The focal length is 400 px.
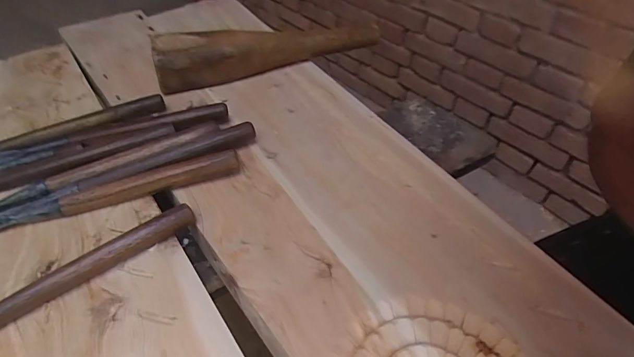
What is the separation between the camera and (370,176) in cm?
36.4

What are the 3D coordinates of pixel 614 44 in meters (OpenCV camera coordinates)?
(0.653, -0.294, 0.883)

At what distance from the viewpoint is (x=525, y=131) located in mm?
1152

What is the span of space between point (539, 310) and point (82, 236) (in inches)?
13.54

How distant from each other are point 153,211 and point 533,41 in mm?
1057

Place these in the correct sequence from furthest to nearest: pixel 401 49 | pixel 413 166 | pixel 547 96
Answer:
pixel 401 49
pixel 547 96
pixel 413 166

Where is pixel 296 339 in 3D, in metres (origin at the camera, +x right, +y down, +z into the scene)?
(-0.013, 0.103, 0.257)

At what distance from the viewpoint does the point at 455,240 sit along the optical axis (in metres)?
0.314

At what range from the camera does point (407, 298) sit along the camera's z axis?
28.1cm

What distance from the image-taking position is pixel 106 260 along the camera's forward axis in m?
0.288

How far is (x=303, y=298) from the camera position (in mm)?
278

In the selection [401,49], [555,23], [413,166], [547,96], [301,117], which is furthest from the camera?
[401,49]

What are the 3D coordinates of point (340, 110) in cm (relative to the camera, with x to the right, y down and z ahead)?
(2.5, -7.4, 43.9)

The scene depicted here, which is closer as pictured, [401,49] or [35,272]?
[35,272]

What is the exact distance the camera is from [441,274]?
291 millimetres

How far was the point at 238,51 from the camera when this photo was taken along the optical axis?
1.500 ft

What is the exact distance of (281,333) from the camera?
26.1 centimetres

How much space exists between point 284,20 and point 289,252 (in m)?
1.854

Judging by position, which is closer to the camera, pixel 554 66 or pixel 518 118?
pixel 554 66

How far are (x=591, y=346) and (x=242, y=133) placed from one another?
31.1cm

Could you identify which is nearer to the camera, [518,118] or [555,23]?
[555,23]

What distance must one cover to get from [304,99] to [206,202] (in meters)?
0.175

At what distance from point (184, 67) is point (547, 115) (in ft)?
3.306
